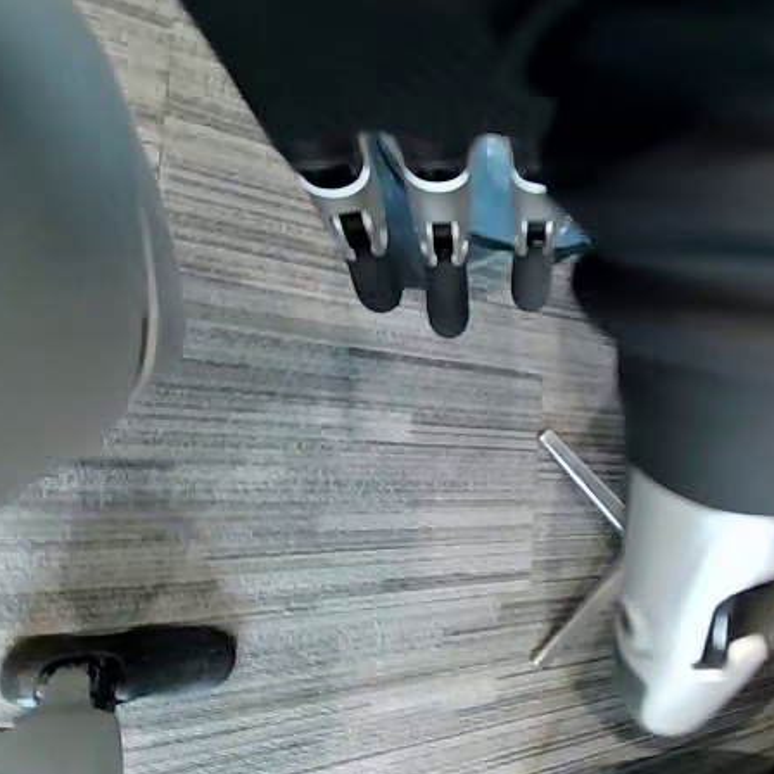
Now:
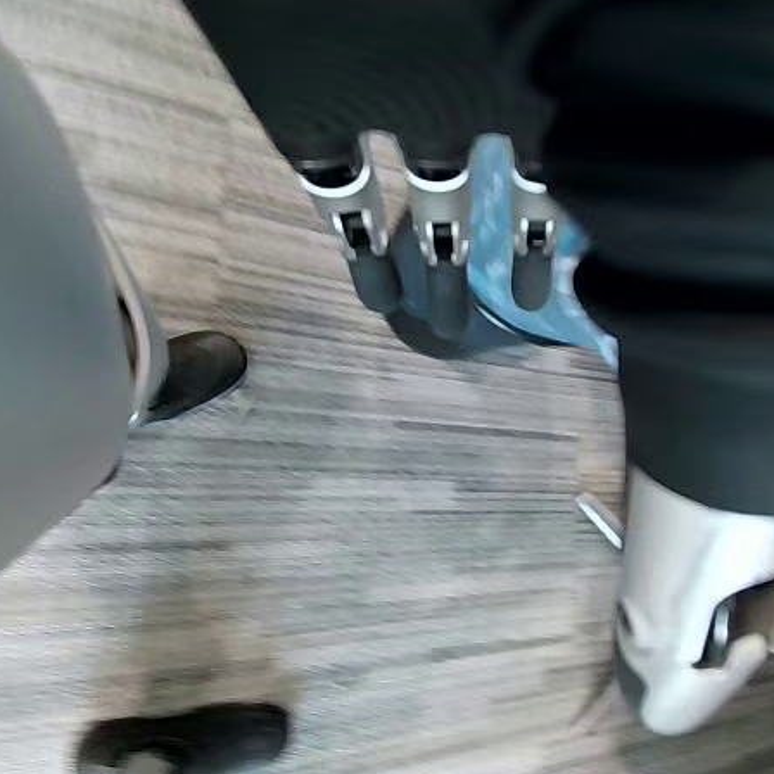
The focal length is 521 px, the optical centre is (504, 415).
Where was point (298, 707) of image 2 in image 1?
[243, 631]
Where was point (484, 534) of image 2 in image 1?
[442, 468]
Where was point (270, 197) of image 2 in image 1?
[215, 105]
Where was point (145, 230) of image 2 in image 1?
hidden
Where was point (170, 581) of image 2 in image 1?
[108, 499]
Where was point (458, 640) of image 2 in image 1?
[413, 572]
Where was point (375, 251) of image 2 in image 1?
on the gripper
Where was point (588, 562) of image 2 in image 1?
[550, 500]
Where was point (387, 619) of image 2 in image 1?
[340, 548]
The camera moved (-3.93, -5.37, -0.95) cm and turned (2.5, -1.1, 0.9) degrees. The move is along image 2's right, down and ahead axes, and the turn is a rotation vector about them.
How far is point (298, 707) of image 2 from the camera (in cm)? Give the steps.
Match in image 1: (243, 631)
Lens distortion: small
With the camera's turn undone = (243, 631) rotated by (-2.5, 1.1, -0.9) degrees = (254, 660)
Parallax in y = 660 - 707 = -47 px
Pixels from centre = 660 - 415 = 245 px
Depth = (focal length · move down - pixels from centre · move ahead) / parallax = (521 · (-5.37) - 245 · (-0.95)) / (-47) = (-2797.77 - (-232.75)) / (-47) = -2565.02 / (-47) = 54.6 cm
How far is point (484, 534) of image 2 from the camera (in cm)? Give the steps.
Match in image 1: (442, 468)
Lens distortion: small
With the camera's turn undone = (442, 468) rotated by (-2.5, 1.1, -0.9) degrees = (453, 492)
Parallax in y = 492 - 534 = -42 px
Pixels from centre = 492 - 415 = 77 px
Depth = (focal length · move down - pixels from centre · move ahead) / parallax = (521 · (-5.37) - 77 · (-0.95)) / (-42) = (-2797.77 - (-73.15)) / (-42) = -2724.62 / (-42) = 64.9 cm
